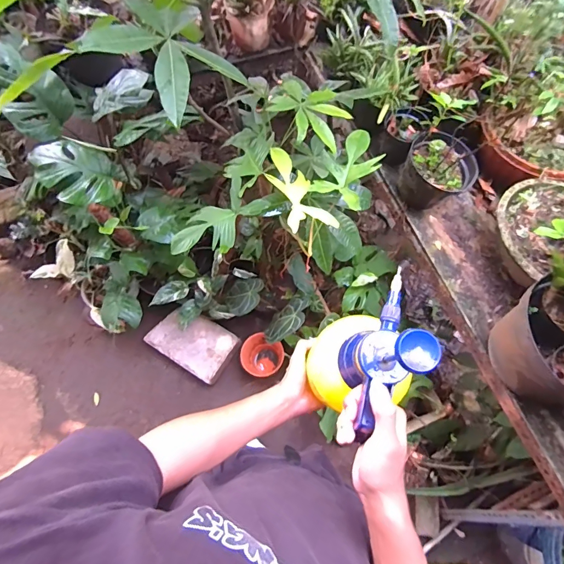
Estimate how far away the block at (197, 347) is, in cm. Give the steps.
Edge pixels: (159, 322), (225, 366)
Real span ≈ 30.4 cm
Span in the image = sqrt((225 - 159)^2 + (366 - 322)^2) = 79 px
Focal length ≈ 370 px
Depth = focal length * real span / span in the image = 370 * 30.4 / 79 = 142.4 cm
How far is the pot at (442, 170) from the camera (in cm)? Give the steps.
Edge pixels: (399, 172), (478, 172)
Real span ≈ 20.1 cm
Span in the image = 478 - 399 = 79 px
Depth = focal length * real span / span in the image = 370 * 20.1 / 79 = 94.1 cm
